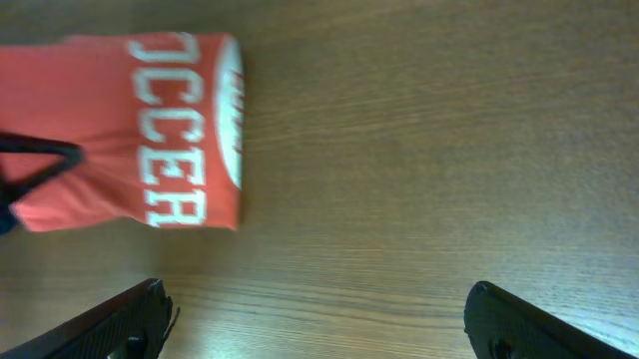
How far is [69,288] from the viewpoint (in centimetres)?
43.7

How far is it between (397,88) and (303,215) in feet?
0.475

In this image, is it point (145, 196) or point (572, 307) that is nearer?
point (572, 307)

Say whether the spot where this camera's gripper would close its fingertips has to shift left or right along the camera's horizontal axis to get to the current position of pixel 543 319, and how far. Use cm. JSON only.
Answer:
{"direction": "right", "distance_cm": 4.8}

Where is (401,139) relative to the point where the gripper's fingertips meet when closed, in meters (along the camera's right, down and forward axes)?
(0.073, -0.069, 0.182)

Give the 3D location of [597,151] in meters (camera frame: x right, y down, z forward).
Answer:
(0.203, -0.020, 0.232)

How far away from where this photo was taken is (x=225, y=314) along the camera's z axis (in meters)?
0.353

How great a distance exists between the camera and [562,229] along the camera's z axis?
0.795 feet

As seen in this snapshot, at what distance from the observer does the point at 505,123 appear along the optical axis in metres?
0.250

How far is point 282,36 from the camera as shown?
30.7cm

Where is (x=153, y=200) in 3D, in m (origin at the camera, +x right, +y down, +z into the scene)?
(-0.151, 0.021, 0.298)

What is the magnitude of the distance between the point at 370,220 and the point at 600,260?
0.561ft

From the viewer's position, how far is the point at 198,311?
365mm

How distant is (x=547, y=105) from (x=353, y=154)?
0.152 meters

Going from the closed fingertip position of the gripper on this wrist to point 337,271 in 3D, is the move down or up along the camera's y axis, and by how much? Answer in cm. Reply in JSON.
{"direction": "down", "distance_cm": 5.3}

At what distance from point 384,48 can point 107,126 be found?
0.812 feet

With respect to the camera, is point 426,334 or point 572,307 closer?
point 572,307

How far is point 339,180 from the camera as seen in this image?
0.298 metres

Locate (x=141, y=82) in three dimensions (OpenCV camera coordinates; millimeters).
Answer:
(-146, -80, 268)

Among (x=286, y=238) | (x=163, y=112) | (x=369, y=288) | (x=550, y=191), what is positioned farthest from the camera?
(x=286, y=238)

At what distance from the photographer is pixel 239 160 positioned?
12.85 inches

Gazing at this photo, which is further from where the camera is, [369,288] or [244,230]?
[244,230]

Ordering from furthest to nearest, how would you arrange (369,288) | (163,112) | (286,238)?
1. (286,238)
2. (369,288)
3. (163,112)

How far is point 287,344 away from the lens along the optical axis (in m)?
0.329

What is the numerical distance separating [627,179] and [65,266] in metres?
0.612

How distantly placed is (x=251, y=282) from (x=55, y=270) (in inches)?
12.29

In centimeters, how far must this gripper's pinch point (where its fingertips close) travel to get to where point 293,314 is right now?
25.2
